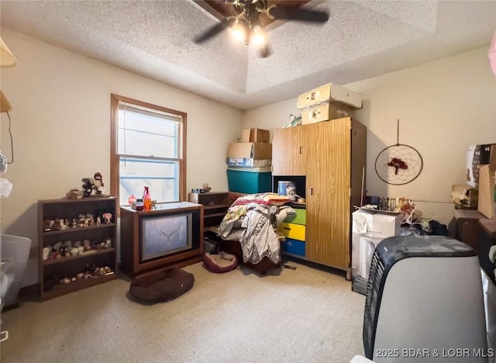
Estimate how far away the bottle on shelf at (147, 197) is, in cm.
257.2
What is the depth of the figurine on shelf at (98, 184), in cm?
240.0
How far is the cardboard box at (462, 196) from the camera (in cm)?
197.9
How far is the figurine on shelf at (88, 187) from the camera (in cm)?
233.8
